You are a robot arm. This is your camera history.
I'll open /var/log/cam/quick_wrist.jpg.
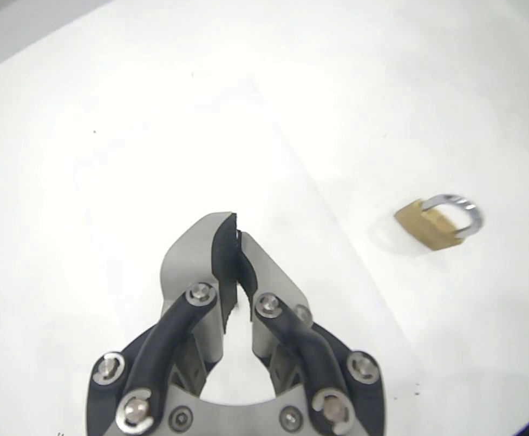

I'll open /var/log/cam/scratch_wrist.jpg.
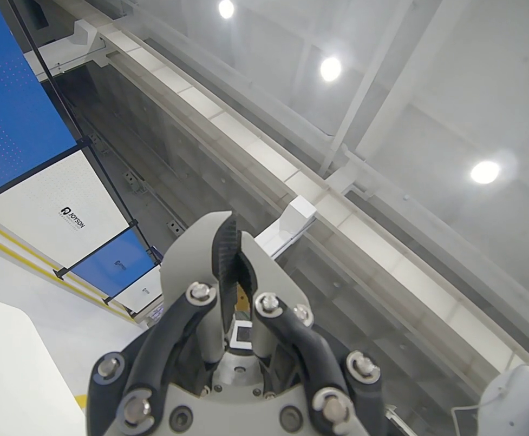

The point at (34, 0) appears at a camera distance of 923.1cm.
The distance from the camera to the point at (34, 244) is 237.0cm.
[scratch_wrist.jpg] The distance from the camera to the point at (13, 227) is 209.4cm.
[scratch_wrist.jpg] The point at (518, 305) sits 559.5cm from the camera.
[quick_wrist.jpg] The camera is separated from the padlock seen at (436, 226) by 20.2cm.
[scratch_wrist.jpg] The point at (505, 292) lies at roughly 572.8cm from the camera.
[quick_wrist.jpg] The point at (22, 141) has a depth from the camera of 24.8cm.
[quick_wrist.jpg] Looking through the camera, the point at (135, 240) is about 22.0cm away.
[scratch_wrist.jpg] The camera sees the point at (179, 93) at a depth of 812.1cm.
